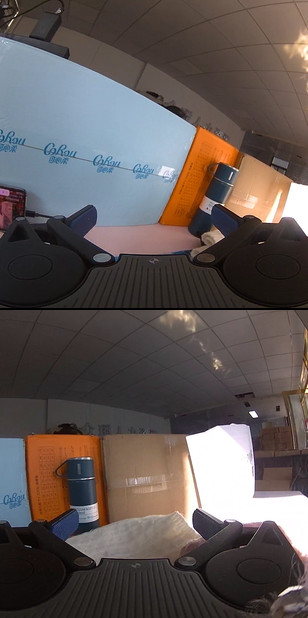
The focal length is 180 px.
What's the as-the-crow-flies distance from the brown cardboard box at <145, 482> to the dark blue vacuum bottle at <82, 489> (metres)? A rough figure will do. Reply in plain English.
Straight line: 0.2 meters.
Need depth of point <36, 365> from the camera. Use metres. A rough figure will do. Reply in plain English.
Roughly 1.9 meters from the viewpoint.
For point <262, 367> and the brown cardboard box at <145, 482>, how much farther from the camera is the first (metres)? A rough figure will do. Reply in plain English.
Around 2.1 meters deeper.
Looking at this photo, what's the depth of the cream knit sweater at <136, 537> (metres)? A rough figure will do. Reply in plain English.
The camera is 0.3 meters from the cream knit sweater at <136, 537>.
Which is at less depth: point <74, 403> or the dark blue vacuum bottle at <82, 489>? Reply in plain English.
That's the dark blue vacuum bottle at <82, 489>.
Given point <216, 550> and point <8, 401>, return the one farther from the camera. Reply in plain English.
That's point <8, 401>.
